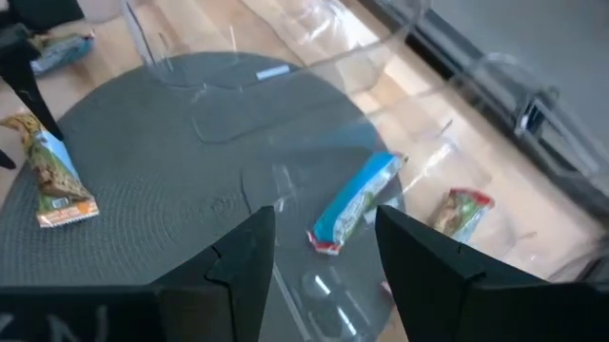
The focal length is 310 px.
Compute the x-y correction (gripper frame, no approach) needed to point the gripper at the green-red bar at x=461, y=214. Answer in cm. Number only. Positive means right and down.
13.6, 8.3
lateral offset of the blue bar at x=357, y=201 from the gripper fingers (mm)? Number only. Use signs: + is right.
38
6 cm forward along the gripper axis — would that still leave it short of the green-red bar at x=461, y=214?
Yes.
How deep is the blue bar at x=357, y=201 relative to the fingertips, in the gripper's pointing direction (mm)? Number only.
157
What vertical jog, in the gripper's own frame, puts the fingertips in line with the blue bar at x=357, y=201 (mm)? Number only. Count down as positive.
70
